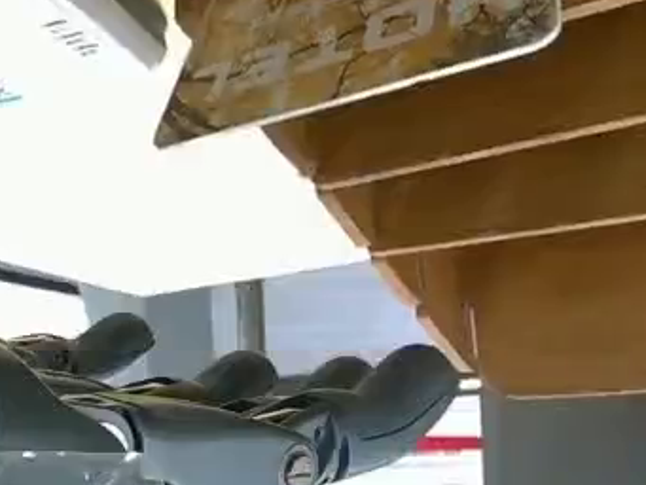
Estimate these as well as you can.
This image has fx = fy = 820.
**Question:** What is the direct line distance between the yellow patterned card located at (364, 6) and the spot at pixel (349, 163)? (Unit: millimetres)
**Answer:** The distance is about 64 millimetres.

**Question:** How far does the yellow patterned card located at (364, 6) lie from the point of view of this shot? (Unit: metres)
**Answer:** It's roughly 0.107 metres from the lens.

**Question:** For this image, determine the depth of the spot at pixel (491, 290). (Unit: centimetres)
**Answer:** Roughly 22.9 centimetres from the viewpoint.

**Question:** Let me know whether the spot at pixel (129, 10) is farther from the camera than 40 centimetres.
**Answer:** no

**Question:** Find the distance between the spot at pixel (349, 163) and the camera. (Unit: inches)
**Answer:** It's 6.7 inches away.

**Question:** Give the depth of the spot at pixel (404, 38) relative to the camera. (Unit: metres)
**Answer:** It's roughly 0.098 metres from the lens.

